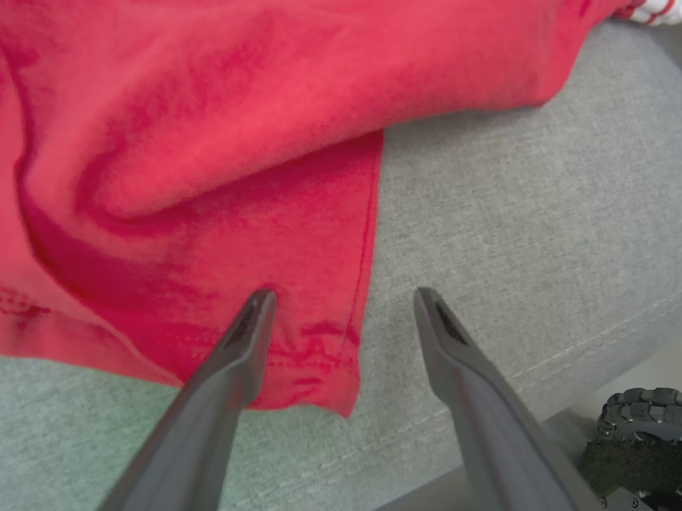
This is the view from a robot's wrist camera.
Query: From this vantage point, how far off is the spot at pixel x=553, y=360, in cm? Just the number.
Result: 13.2
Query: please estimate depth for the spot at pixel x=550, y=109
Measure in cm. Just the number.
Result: 14.2
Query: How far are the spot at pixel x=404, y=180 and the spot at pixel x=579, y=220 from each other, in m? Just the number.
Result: 0.076
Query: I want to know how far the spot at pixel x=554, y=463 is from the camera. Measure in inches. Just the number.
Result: 2.2
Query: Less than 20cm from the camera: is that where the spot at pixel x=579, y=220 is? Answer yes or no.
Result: Yes
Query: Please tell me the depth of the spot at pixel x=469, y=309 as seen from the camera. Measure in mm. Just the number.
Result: 128
